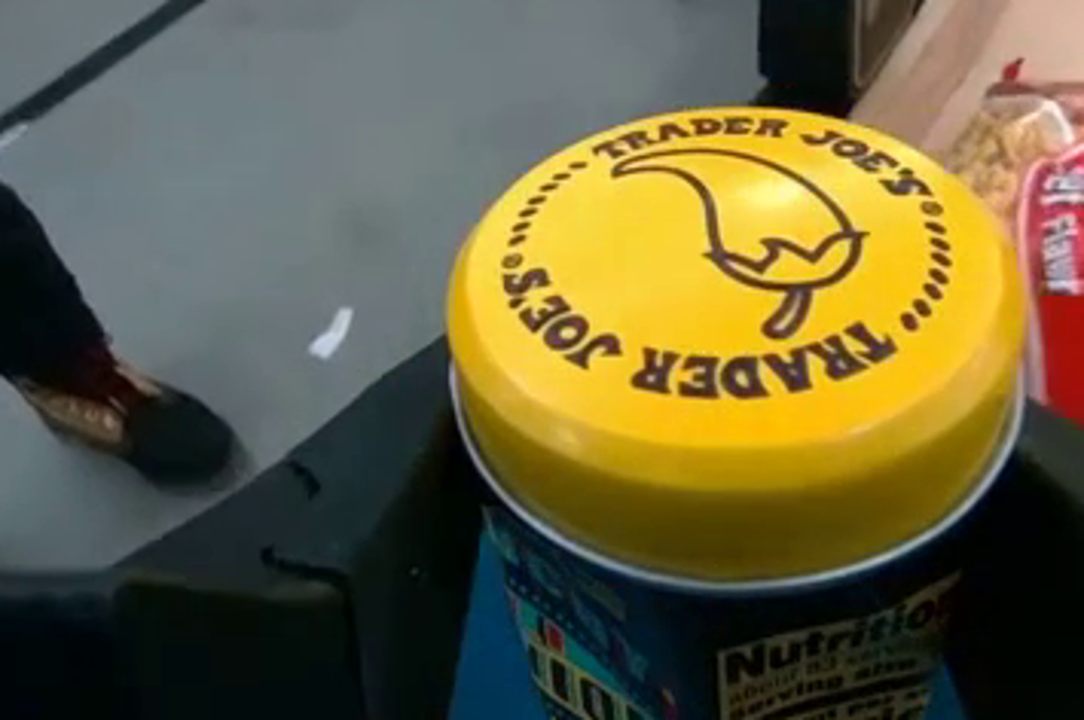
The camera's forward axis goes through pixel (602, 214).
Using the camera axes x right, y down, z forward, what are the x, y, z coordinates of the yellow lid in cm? (1.0, 0.7, 7.5)
